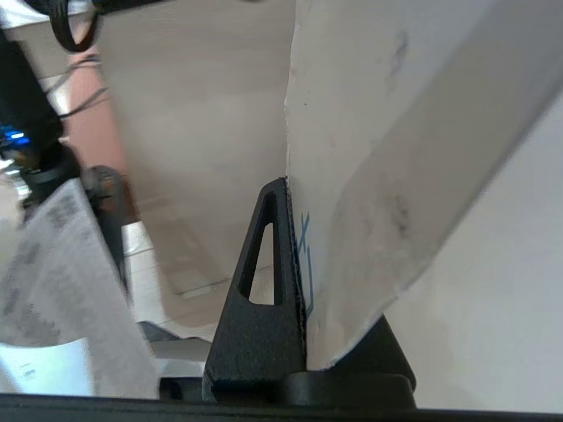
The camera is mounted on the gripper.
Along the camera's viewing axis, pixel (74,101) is 36.1 inches out.
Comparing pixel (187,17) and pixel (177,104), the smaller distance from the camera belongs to pixel (187,17).
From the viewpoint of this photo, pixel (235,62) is 26.2 inches away.
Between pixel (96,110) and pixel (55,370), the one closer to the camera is pixel (55,370).
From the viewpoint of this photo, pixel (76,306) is 11.6 inches away.
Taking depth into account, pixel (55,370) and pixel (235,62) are 23.4 inches apart.
